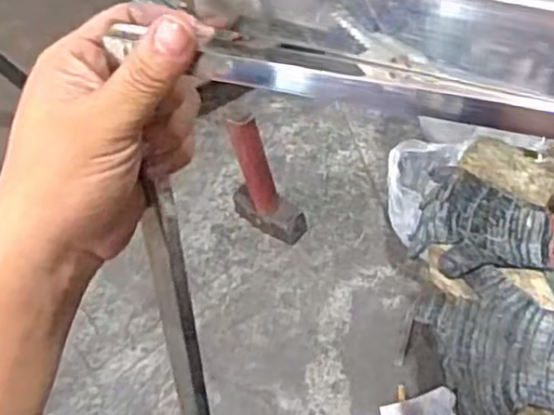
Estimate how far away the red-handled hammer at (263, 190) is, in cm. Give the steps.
Edges: (228, 120), (293, 245)
True size across the line of sight ≈ 24.1 cm
Size in pixels = sqrt((293 - 228)^2 + (245 - 120)^2) = 141 px
Focal length ≈ 690 px
Depth = focal length * true size / size in pixels = 690 * 24.1 / 141 = 117.9 cm
